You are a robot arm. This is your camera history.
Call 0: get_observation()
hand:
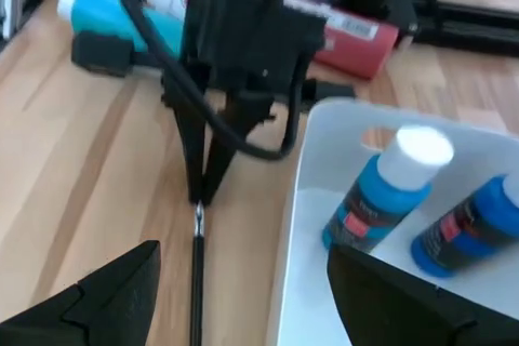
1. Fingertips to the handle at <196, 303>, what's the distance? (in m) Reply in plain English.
I estimate 0.116 meters.
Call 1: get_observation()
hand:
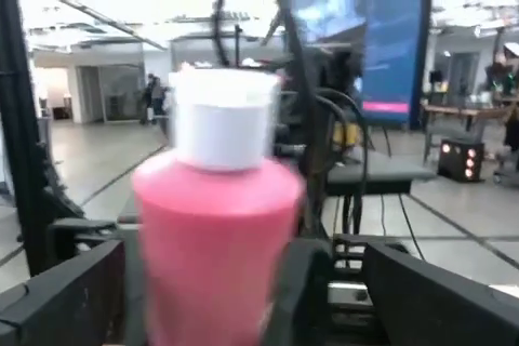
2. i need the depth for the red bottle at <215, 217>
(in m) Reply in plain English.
About 0.085 meters.
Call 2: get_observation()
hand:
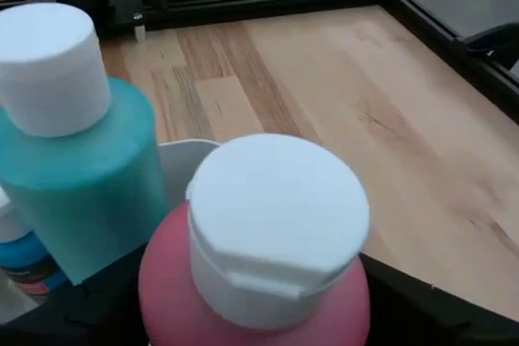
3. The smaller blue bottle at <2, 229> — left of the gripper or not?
yes
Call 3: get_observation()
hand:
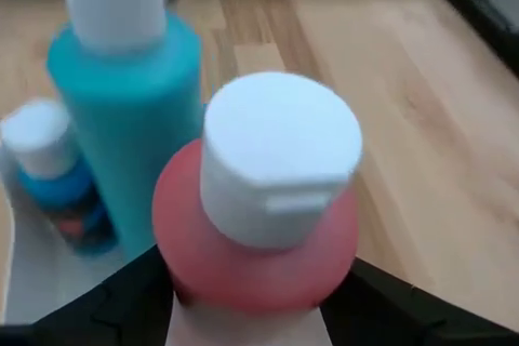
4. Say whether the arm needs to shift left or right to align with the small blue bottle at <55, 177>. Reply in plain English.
Left, as far as I can tell.
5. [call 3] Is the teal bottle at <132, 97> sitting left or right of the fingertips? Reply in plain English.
Confirmed: left.
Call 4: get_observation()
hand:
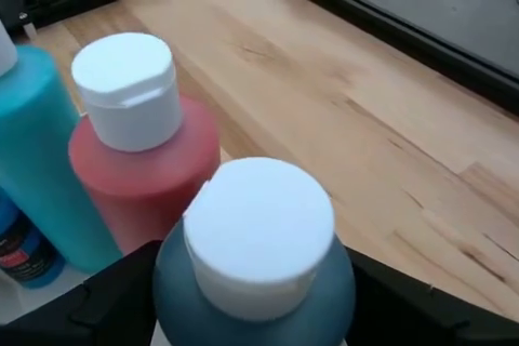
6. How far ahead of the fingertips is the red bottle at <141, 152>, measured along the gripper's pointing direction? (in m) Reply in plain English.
Around 0.006 meters to go.
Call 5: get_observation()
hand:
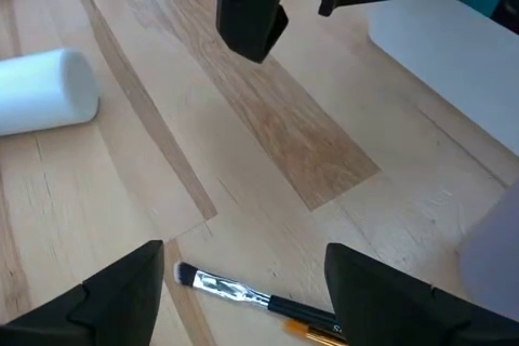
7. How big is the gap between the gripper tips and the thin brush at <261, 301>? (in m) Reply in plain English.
approx 0.072 meters
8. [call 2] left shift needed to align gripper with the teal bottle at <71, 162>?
yes
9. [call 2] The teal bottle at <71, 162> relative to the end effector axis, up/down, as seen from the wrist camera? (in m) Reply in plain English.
Move 0.031 meters up.
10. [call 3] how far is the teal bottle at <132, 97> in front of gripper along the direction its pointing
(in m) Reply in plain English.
0.005 meters forward.
